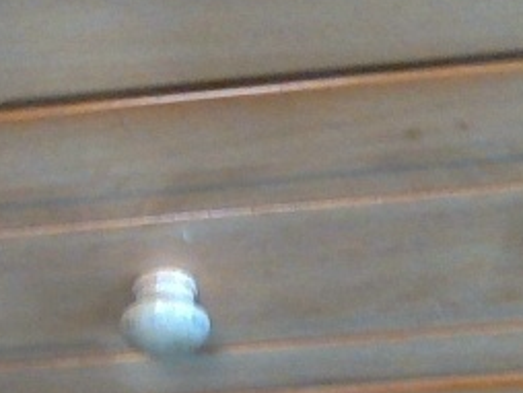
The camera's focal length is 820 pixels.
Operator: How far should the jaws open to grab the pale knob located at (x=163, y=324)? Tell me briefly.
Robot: Roughly 2.2 centimeters.
